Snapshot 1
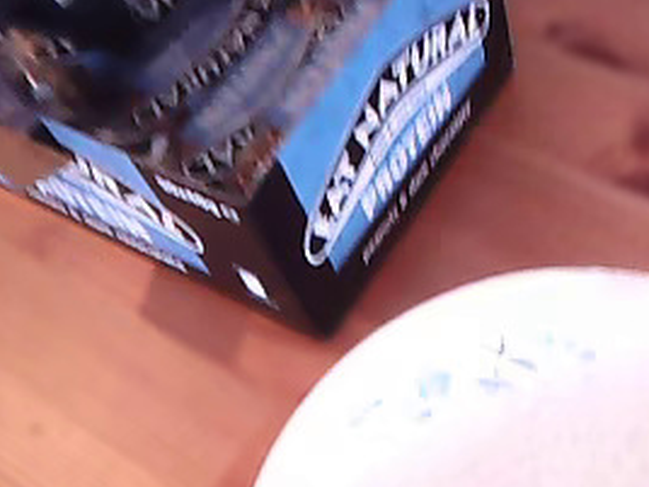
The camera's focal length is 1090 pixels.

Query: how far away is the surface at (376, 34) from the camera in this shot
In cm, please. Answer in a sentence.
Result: The depth is 36.4cm.
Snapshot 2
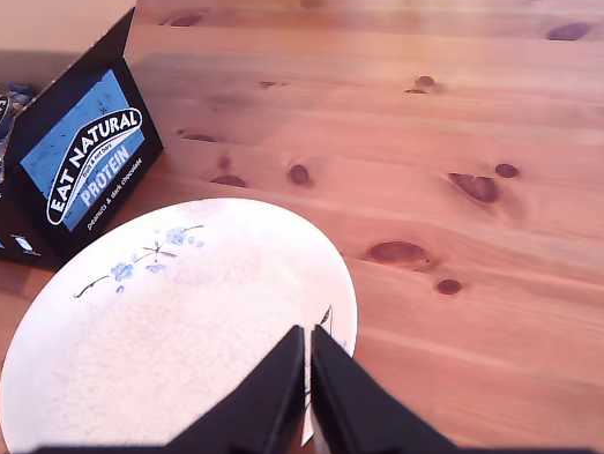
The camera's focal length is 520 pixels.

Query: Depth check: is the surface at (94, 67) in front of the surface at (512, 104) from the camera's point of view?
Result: yes
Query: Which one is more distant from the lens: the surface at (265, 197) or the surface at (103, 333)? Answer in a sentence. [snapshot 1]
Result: I think the surface at (103, 333).
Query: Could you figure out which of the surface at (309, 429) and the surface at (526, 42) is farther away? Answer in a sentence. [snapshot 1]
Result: The surface at (526, 42) sits farther back.
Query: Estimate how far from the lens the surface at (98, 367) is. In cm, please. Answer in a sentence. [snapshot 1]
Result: I'd say 43.7cm.
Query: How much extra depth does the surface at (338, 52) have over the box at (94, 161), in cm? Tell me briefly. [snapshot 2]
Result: 14.2cm behind.
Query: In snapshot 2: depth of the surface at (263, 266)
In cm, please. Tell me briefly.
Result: About 33.5cm from the camera.
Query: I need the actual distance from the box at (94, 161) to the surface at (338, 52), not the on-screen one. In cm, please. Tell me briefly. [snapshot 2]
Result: Best guess: 26.7cm.
